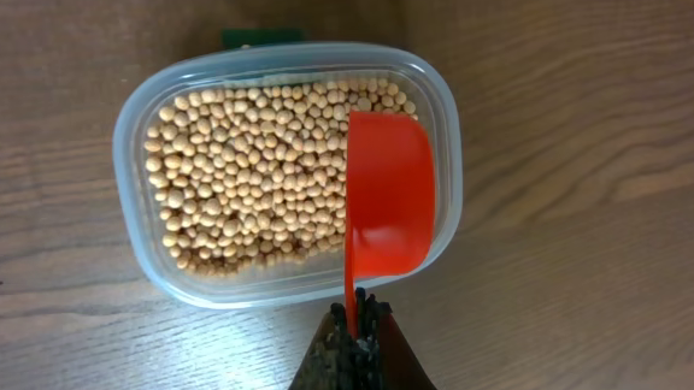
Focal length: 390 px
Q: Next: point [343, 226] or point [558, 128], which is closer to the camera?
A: Point [343, 226]
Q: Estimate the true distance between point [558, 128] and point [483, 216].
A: 8.7 centimeters
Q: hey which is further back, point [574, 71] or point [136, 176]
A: Point [574, 71]
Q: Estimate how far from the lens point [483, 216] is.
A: 29.1 centimeters
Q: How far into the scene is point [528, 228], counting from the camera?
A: 30.2 centimeters
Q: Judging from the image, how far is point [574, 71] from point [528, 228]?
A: 12.1 centimeters
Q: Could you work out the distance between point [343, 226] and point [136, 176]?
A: 10.5 centimeters
